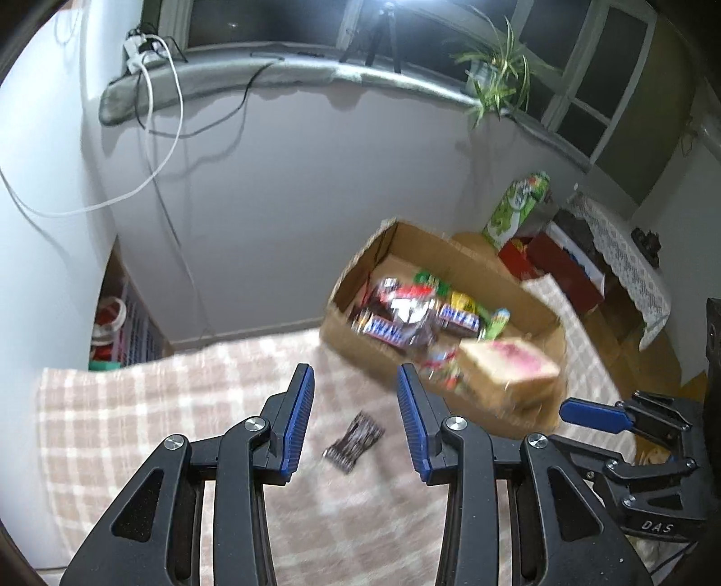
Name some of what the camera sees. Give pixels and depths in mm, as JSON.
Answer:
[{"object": "checked cloth", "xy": [180, 406], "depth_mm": 187}]

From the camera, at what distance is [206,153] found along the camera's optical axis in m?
0.40

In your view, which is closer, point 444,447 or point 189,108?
point 444,447

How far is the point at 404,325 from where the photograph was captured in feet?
0.79

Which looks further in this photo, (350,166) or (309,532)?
(350,166)

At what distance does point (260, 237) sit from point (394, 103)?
1.385ft

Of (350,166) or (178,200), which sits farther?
(350,166)

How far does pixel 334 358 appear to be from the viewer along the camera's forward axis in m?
0.26

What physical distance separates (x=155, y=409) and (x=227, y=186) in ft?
1.46

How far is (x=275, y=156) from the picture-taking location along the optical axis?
471mm

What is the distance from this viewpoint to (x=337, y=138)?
487mm

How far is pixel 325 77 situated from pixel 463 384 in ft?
1.64

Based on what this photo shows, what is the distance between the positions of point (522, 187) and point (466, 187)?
19.8 cm

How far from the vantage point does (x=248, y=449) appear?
0.06 metres

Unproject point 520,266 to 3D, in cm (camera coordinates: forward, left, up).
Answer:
(78.0, -51.0, 8.6)

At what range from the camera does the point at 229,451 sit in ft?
0.20

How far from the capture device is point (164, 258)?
537 millimetres

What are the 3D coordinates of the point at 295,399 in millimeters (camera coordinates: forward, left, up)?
(91, 23, -37)
